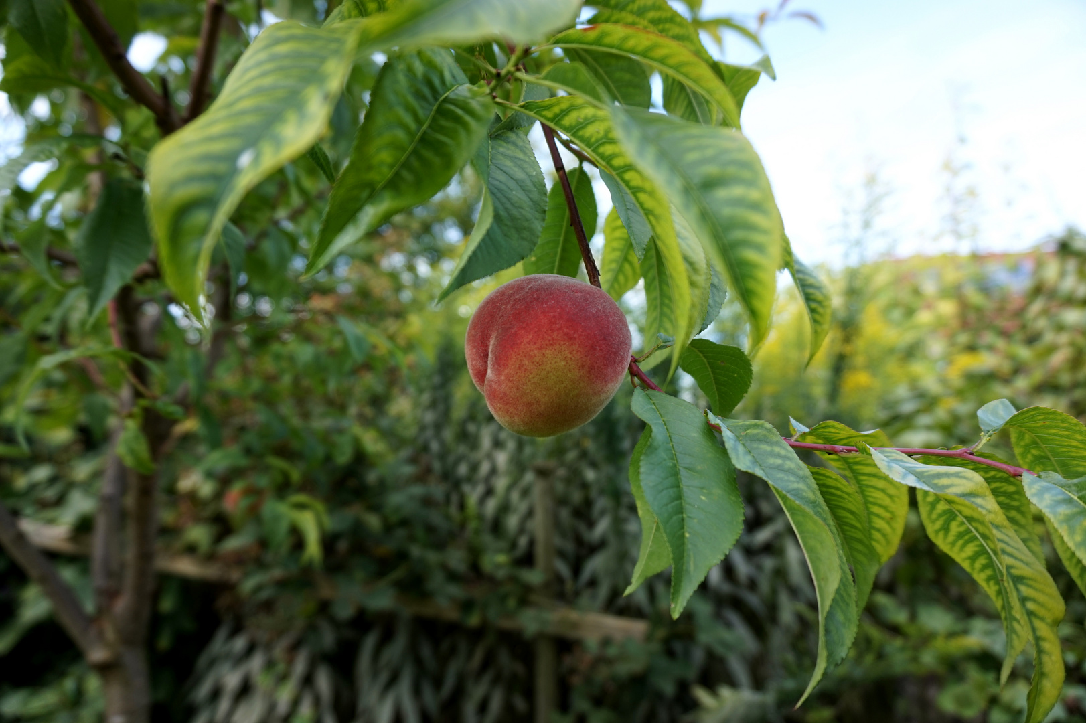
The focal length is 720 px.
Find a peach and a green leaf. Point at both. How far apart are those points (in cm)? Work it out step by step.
Peach: at (546, 352), depth ~ 31.4 cm
Green leaf: at (242, 142), depth ~ 18.6 cm
Offset across the image ~ 9.5 cm
Depth offset = 31.4 - 18.6 = 12.8 cm
Total distance = sqrt(offset across the image**2 + depth offset**2) = sqrt(9.5**2 + 12.8**2) = 15.9 cm
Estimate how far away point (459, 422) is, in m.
1.52
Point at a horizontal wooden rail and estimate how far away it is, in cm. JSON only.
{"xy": [422, 609], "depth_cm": 134.1}
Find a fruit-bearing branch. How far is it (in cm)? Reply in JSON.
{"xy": [653, 384], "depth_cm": 31.6}
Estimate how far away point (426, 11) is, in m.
0.19
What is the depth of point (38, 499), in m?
1.80
